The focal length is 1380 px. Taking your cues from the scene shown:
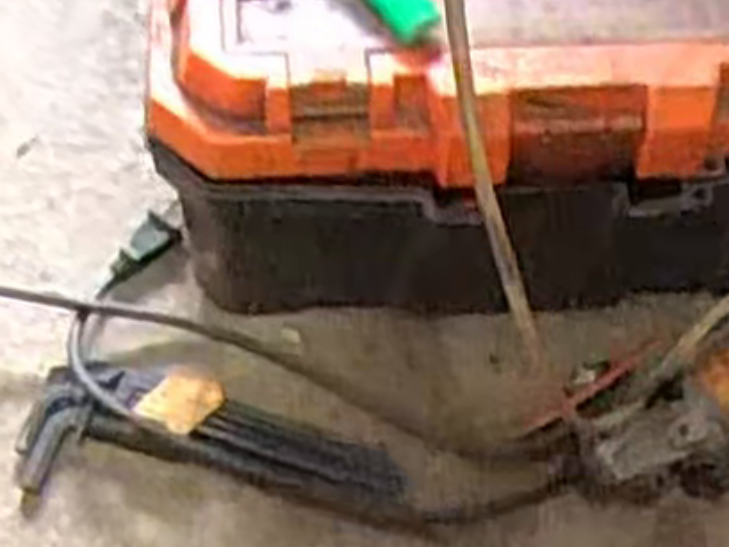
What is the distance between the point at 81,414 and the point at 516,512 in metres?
0.24

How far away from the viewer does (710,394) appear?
0.70 meters

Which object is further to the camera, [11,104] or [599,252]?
[11,104]

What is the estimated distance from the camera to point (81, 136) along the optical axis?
0.87m

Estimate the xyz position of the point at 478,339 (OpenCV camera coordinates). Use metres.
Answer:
(0.065, 0.037, 0.786)

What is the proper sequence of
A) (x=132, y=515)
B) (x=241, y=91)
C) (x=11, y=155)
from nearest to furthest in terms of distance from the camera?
(x=241, y=91) < (x=132, y=515) < (x=11, y=155)

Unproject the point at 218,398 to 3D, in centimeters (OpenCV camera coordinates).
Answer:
(-7.8, 6.6, 75.7)

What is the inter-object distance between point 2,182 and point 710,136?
17.16 inches

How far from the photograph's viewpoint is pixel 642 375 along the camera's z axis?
27.12 inches

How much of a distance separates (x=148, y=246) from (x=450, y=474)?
0.22 m

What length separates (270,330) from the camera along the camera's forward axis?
0.79 metres

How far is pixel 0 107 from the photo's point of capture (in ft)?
2.88

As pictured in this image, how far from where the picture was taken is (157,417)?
74.5 cm

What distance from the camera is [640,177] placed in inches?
26.06

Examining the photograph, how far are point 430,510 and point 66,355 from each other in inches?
8.50

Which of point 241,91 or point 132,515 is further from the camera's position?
point 132,515

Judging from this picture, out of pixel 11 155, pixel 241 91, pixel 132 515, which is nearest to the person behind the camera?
pixel 241 91

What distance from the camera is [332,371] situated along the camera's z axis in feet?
2.57

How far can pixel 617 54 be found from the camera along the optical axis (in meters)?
0.64

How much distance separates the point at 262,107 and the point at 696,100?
20.2 cm

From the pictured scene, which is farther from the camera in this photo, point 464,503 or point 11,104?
point 11,104

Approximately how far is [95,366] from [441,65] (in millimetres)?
274

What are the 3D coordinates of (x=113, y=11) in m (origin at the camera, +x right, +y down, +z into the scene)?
(-0.171, -0.178, 0.940)
